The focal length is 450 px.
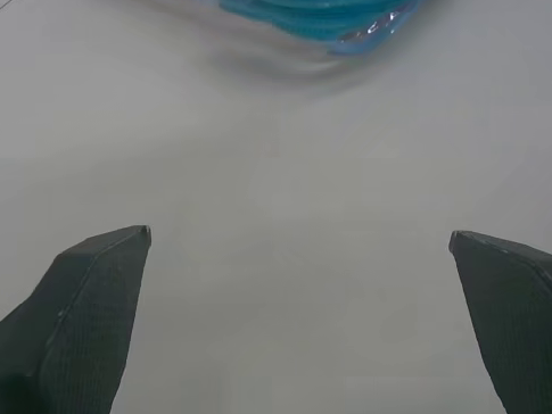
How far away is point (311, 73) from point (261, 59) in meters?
0.023

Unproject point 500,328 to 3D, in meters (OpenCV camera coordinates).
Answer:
(0.040, 0.022, 0.080)

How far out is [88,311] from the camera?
68mm

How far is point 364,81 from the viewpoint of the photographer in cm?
18.6

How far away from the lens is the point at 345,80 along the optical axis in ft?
0.613

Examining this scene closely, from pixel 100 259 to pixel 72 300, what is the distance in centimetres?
1.1

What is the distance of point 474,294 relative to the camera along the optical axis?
0.294 feet

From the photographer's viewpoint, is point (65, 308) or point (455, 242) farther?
point (455, 242)

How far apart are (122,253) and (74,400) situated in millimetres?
28

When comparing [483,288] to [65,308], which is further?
[483,288]

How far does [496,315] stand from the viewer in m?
0.081

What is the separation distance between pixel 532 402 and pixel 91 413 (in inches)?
2.71

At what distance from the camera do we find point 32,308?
0.205 feet

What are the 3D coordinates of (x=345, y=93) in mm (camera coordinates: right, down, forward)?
(28, -46, 184)

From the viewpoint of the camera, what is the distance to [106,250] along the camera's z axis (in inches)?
3.01

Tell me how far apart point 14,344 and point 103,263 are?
0.019m

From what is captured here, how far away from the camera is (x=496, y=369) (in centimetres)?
8.0

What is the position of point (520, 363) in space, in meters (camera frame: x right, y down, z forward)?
(0.041, 0.026, 0.074)

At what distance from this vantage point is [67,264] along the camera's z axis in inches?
2.78

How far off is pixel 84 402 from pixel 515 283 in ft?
0.235

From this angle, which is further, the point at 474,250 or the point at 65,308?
the point at 474,250
